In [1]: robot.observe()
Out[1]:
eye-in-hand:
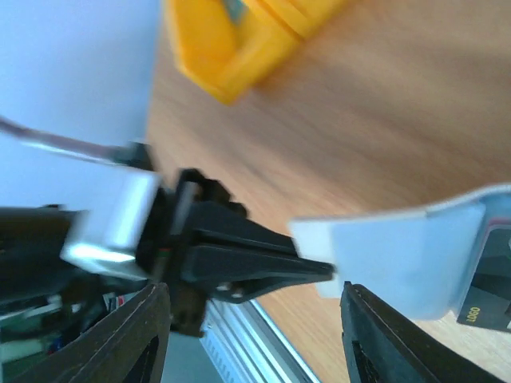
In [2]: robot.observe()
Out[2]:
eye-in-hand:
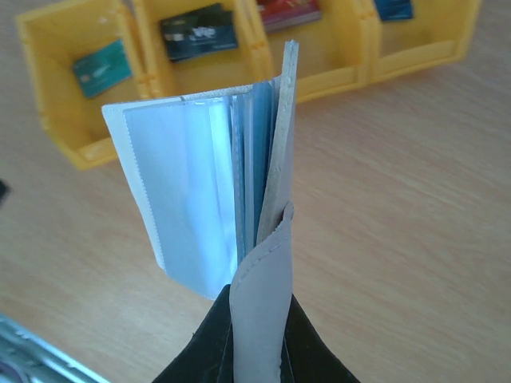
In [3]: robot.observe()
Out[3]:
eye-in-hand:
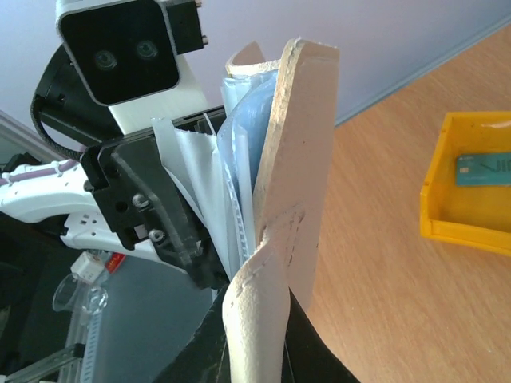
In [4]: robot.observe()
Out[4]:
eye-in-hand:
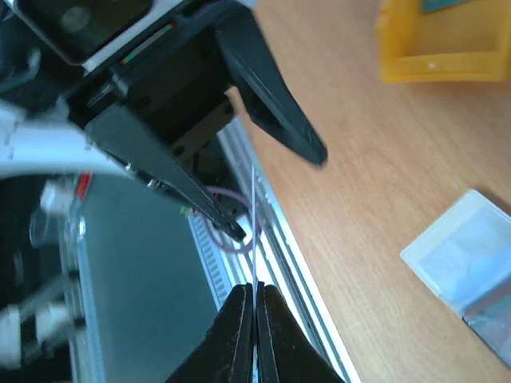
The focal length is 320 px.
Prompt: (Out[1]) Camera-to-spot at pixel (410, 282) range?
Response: 157 mm

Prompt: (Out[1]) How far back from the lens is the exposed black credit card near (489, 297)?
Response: 152 mm

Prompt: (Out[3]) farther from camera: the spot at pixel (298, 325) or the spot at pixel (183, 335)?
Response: The spot at pixel (183, 335)

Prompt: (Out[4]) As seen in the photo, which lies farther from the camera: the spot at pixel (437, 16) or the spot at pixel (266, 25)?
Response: The spot at pixel (266, 25)

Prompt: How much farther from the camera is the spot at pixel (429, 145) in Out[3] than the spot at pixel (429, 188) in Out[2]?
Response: 141 mm

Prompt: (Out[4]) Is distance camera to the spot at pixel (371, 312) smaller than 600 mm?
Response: Yes

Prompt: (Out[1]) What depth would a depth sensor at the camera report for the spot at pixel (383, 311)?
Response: 72 mm

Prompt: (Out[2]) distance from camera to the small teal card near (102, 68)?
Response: 415 mm

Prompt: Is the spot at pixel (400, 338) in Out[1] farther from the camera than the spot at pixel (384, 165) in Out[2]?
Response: No

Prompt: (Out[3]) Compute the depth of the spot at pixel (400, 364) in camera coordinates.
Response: 391 mm

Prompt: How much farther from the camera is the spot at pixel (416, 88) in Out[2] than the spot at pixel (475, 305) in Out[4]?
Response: 97 mm

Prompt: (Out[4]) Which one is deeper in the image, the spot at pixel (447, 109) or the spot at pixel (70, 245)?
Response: The spot at pixel (70, 245)

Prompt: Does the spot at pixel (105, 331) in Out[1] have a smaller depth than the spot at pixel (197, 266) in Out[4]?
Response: Yes

